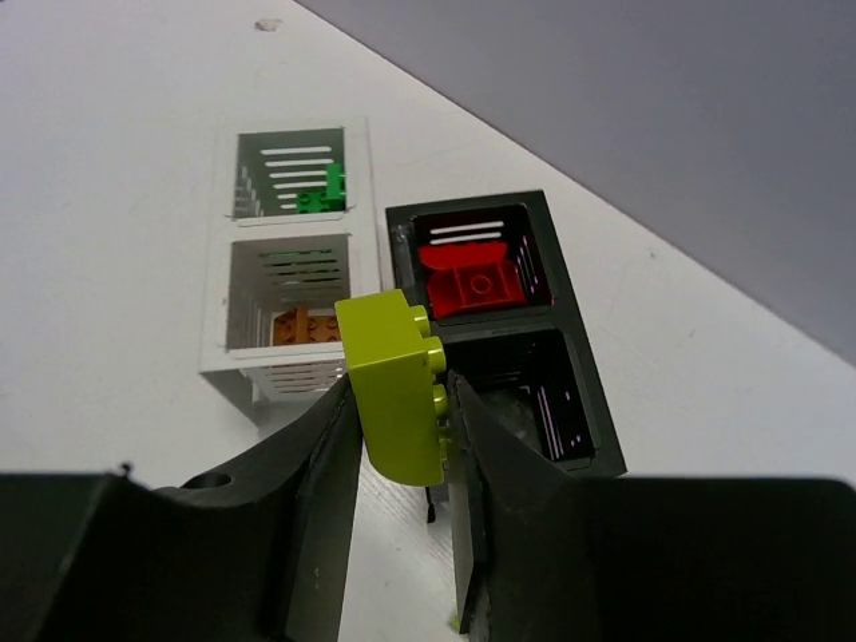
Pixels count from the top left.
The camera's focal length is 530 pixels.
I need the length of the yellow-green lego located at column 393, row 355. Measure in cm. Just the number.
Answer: 5
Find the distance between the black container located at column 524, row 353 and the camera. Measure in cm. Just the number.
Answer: 34
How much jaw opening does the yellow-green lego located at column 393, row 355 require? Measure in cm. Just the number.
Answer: 2
